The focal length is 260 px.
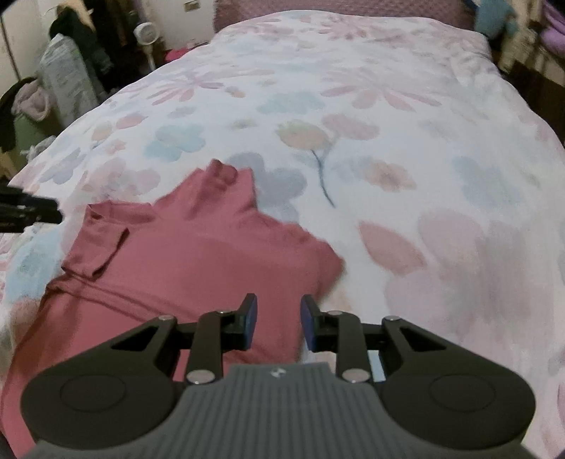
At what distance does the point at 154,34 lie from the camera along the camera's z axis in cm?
172.3

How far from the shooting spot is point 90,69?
140.0 centimetres

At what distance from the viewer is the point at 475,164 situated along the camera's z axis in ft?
1.10

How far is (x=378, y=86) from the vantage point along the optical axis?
556mm

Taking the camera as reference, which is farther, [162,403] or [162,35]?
[162,35]

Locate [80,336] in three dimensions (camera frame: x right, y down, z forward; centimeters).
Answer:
(-22.9, 11.1, 22.6)

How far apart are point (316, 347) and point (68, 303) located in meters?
0.34

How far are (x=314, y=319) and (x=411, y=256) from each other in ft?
0.68

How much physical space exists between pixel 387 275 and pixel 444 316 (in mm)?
74

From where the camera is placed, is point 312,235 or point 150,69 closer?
point 312,235

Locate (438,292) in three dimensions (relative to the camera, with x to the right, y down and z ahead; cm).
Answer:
(15.9, 5.3, 23.0)

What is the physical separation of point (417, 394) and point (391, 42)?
1.36 metres

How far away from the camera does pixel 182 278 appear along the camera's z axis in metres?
0.27

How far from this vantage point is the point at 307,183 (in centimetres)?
34.9

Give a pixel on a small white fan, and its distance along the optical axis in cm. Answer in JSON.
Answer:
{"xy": [146, 34], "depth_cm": 165.8}

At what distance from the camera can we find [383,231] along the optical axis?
287 millimetres

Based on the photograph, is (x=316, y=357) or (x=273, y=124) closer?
(x=316, y=357)

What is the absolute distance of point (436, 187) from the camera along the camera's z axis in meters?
0.32
